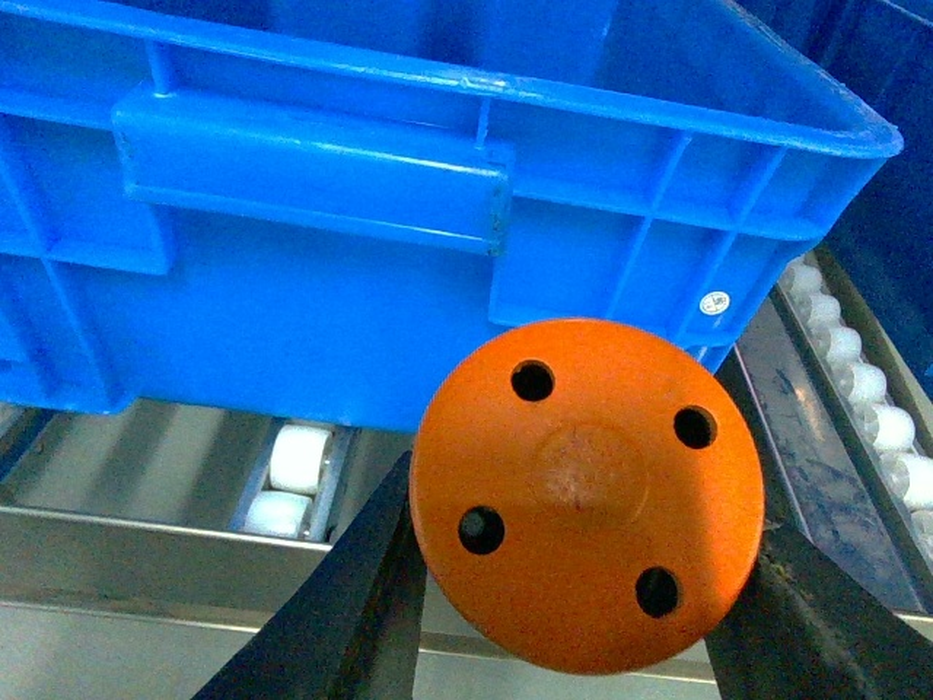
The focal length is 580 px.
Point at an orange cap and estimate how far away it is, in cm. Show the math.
Pixel: (586, 492)
Endpoints: (408, 497), (764, 497)
Apparent size = 764 - 408 = 356 px
Physical size: about 4.5 cm
Distance = focal length * physical size / apparent size = 580 * 4.5 / 356 = 7.3 cm
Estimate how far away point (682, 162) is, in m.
0.16
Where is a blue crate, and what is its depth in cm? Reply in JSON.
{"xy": [366, 219], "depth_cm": 15.0}
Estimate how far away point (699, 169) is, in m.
0.16
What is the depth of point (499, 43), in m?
0.51
